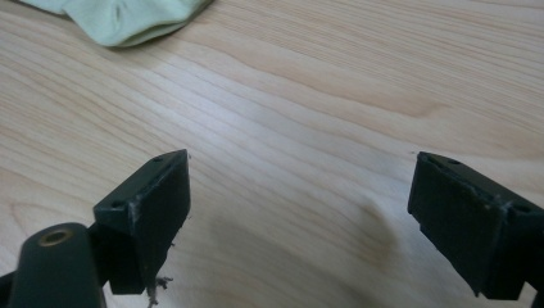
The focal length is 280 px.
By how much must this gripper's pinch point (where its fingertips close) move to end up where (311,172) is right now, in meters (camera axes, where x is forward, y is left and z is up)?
(0.010, -0.009, 0.000)

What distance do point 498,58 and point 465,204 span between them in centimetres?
12.1

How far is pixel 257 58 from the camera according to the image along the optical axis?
15.0 centimetres

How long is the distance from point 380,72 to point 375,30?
0.031m

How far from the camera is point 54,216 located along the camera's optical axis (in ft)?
0.388

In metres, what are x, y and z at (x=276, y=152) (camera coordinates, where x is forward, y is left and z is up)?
(0.127, -0.003, 0.001)

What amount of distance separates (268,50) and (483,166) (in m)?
0.117

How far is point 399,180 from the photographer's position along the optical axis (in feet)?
0.394

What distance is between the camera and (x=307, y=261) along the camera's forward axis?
108 millimetres

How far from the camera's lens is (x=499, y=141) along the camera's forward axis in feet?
0.413

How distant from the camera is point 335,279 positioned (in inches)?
4.14

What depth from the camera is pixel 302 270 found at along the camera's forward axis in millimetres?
107

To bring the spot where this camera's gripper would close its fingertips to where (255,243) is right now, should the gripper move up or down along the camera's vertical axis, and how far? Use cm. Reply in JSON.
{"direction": "down", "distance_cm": 2.7}

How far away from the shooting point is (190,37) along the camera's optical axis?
0.519 ft

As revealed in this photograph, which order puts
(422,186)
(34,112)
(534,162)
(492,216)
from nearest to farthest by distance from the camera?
(492,216) < (422,186) < (534,162) < (34,112)

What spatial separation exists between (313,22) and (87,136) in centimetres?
13.5

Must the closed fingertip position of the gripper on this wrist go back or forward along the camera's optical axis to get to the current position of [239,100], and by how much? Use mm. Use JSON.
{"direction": "forward", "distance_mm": 27}

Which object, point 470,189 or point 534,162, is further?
point 534,162

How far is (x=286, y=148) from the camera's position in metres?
0.128

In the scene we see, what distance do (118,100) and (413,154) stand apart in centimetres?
14.6

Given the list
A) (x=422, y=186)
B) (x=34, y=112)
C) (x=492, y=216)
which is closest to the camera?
(x=492, y=216)

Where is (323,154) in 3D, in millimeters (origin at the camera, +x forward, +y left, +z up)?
(126, -24, 0)

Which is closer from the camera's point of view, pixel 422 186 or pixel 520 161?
pixel 422 186

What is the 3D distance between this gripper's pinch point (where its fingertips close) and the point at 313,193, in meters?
0.014

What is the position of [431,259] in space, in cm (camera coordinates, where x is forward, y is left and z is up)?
(10.7, -6.2, -4.1)

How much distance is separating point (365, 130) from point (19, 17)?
21.6cm

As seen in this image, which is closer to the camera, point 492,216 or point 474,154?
point 492,216
